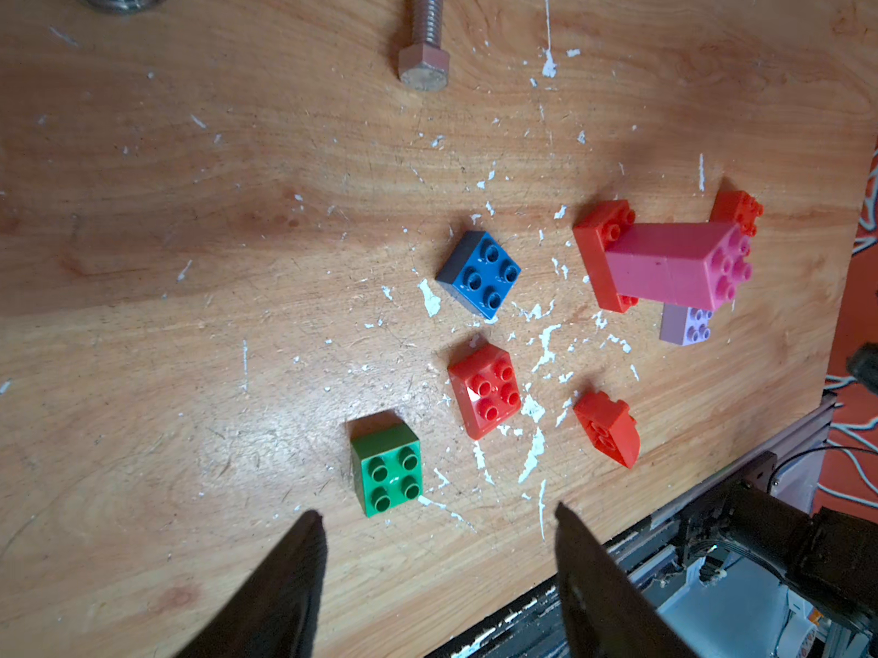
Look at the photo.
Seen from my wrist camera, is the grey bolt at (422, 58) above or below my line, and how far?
up: 109 millimetres

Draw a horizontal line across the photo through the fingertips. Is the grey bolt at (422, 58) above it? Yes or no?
yes

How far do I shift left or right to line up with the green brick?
left: 23 millimetres

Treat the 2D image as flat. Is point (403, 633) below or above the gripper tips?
below

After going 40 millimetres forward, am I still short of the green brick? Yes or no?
yes

